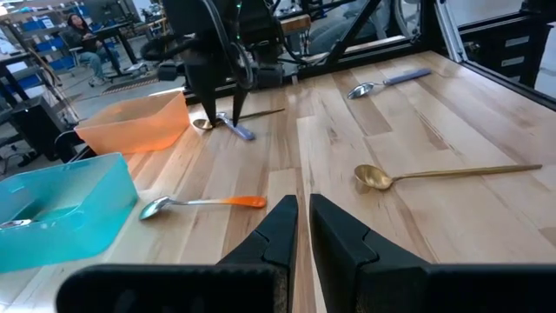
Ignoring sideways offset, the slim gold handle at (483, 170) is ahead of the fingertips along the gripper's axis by 16.9 centimeters.
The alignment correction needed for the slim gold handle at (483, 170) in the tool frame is 19.8 centimeters right and 5.3 centimeters down.
